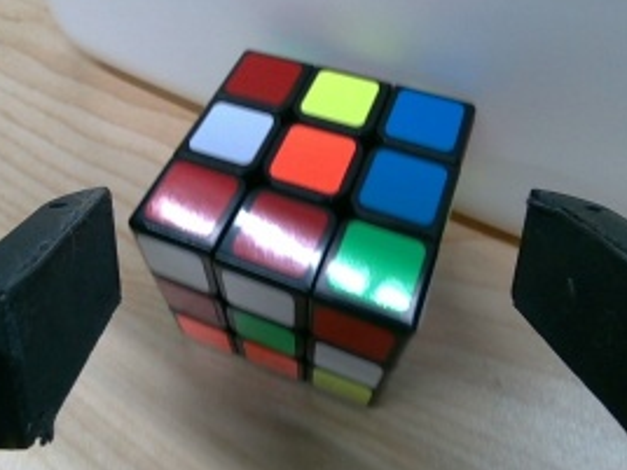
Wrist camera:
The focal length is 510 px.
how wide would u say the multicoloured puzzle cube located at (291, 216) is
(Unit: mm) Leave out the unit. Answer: 56
